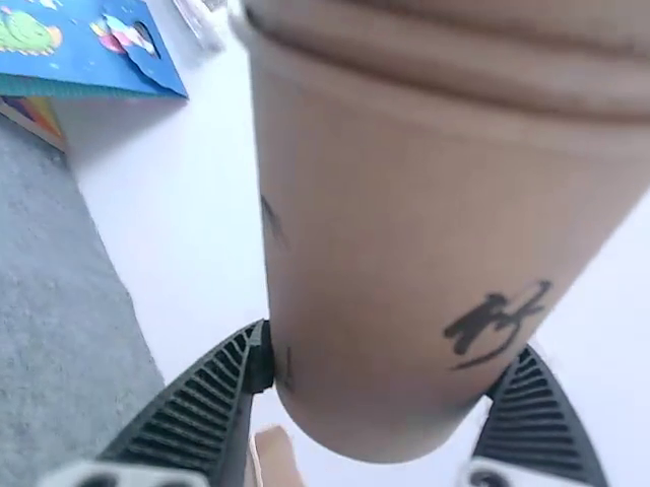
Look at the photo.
**Question:** Which is closest to the camera between the spot at pixel (563, 248) and the spot at pixel (534, 424)?
**Answer:** the spot at pixel (563, 248)

**Question:** distance from camera to the spot at pixel (161, 308) in cm?
**Answer:** 56cm

**Question:** Give me the depth of the spot at pixel (333, 259). (Unit: cm)
**Answer:** 7cm

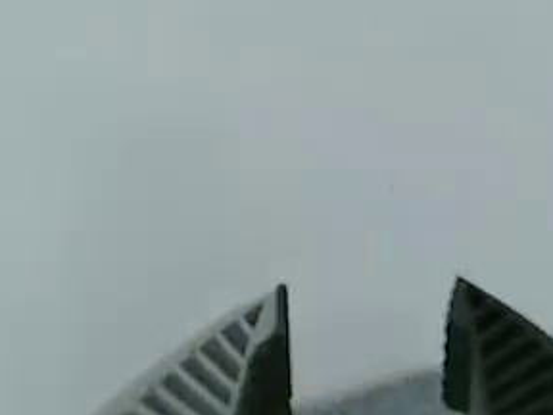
**Question:** Which is closest to the camera between the spot at pixel (415, 333) and the spot at pixel (194, 166)?
**Answer:** the spot at pixel (194, 166)

**Question:** distance from camera to the spot at pixel (490, 241) in cm?
**Answer:** 46cm

**Question:** Give me the depth of the spot at pixel (488, 187). (Unit: cm)
**Answer:** 44cm

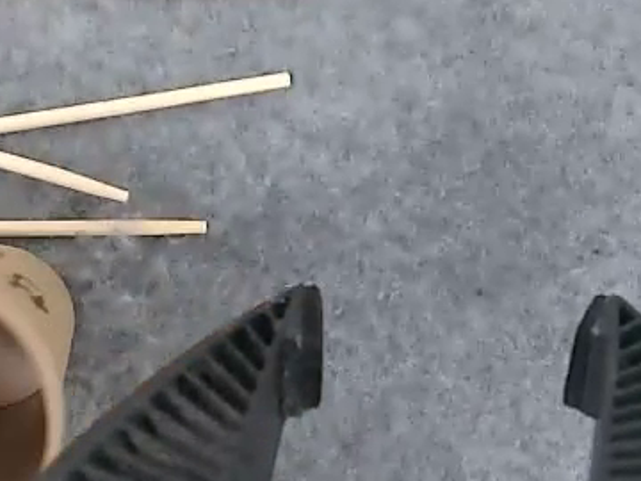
**Question:** Which is closest to the camera between the spot at pixel (187, 223) and the spot at pixel (593, 353)?
**Answer:** the spot at pixel (593, 353)

**Question:** distance from camera to the spot at pixel (225, 360) in cm?
**Answer:** 11cm

**Question:** Give me the depth of the spot at pixel (417, 221). (Unit: cm)
**Answer:** 32cm

